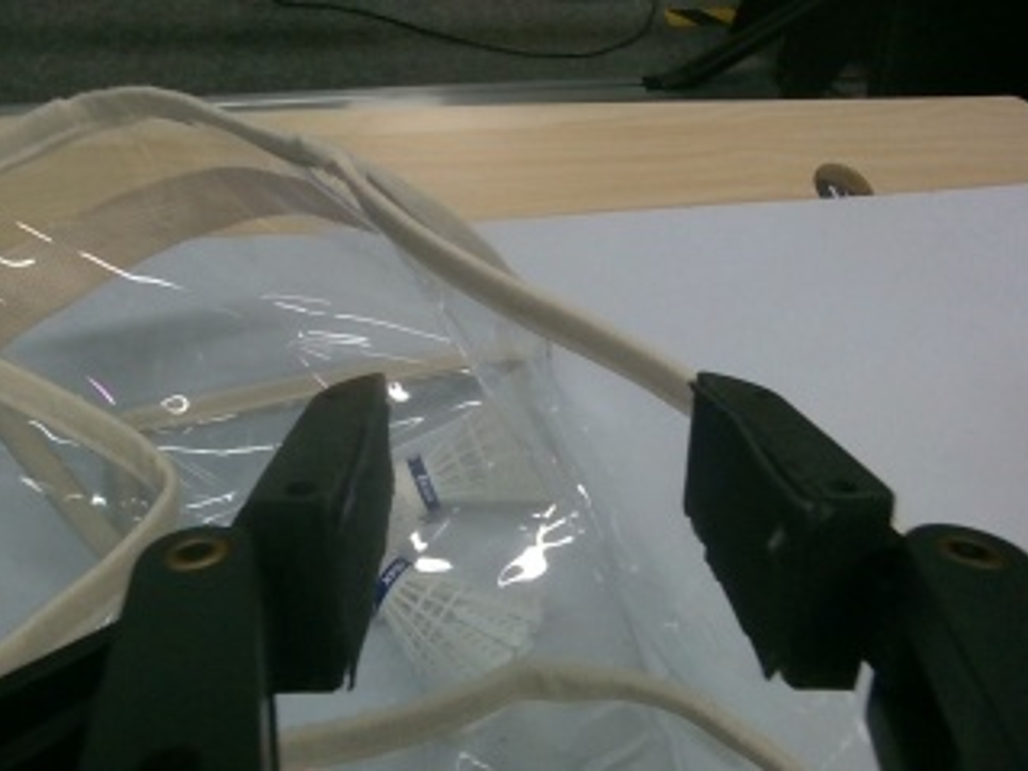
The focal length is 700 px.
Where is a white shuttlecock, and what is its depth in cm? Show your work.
Pixel: (464, 464)
Edges: (461, 417), (471, 503)
Apparent size = sqrt((471 - 461)^2 + (503 - 417)^2) = 87 px
True size ≈ 4.1 cm
Distance = focal length * true size / apparent size = 700 * 4.1 / 87 = 33.0 cm
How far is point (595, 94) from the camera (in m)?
1.381
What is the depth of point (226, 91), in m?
1.188
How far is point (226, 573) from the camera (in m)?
0.064
